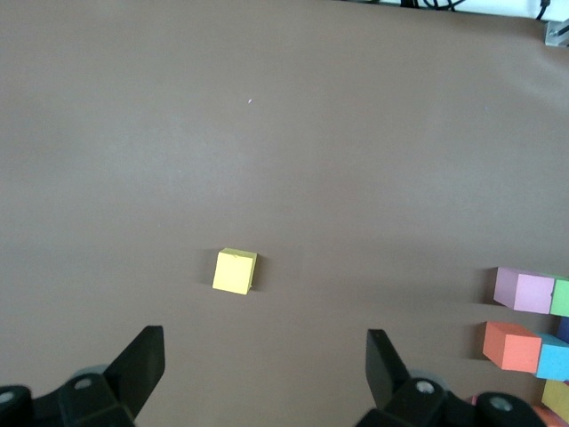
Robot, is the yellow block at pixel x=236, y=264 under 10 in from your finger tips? No
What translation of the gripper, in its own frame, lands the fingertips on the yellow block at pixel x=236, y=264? Left 3.0 in, down 2.1 in, forward 16.3 in
